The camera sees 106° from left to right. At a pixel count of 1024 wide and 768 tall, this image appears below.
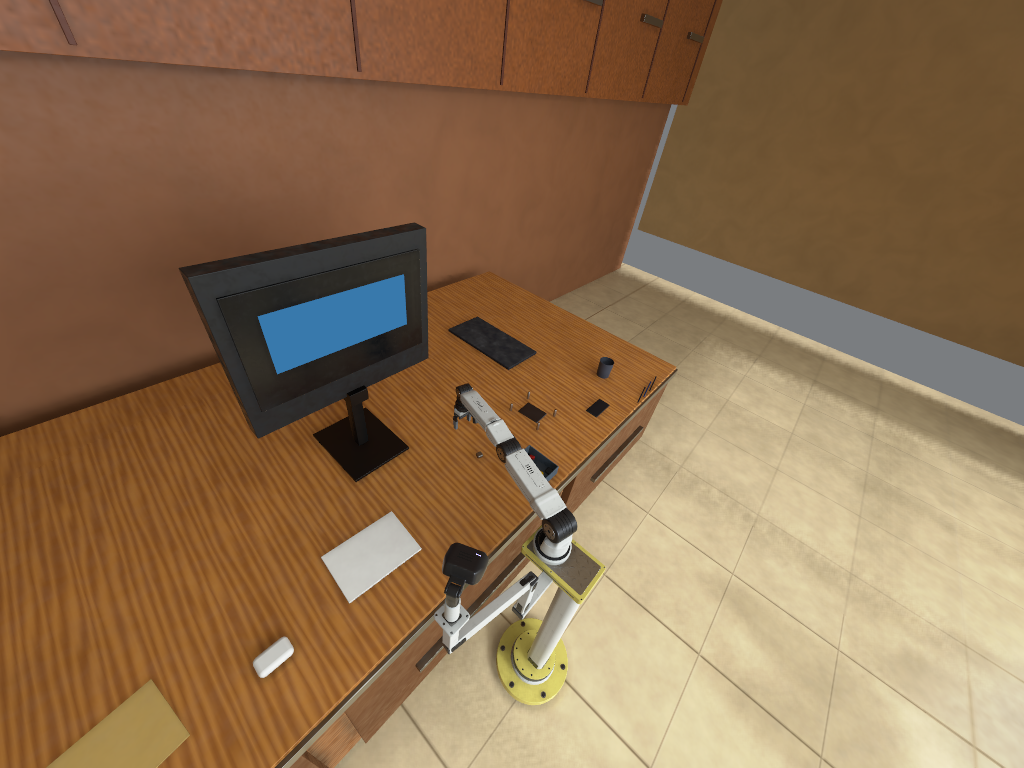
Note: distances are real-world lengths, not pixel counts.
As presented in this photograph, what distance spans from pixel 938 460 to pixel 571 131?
4549 mm

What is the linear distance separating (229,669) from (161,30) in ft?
7.188

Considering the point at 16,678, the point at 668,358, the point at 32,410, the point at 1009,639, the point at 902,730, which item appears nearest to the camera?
the point at 16,678

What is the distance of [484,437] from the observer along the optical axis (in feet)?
6.445

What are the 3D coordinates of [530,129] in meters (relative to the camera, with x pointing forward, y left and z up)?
(3.276, -0.156, 2.142)

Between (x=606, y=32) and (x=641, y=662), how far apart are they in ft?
14.379

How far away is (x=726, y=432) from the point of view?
349.8 centimetres

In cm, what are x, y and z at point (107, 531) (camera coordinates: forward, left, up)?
(140.0, 145.5, -53.1)

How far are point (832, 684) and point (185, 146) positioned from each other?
416.4 centimetres

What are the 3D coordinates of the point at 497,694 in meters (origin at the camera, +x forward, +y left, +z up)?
(1.860, 0.069, -1.484)

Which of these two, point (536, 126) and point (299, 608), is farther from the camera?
point (536, 126)

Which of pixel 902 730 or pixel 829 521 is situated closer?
pixel 902 730

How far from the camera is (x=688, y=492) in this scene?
2928 millimetres

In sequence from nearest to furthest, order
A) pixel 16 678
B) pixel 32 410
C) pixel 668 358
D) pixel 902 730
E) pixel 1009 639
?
pixel 16 678 → pixel 32 410 → pixel 902 730 → pixel 1009 639 → pixel 668 358

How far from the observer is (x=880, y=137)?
5230 mm

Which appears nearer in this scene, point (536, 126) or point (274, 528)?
point (274, 528)

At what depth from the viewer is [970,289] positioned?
526.6cm

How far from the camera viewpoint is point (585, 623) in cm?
214.7

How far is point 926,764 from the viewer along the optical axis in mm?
1857

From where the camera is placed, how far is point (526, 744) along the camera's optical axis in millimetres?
1737

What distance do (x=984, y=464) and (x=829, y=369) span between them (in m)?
1.480

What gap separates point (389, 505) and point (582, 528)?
1.454 metres

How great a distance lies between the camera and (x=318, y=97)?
204.5 cm
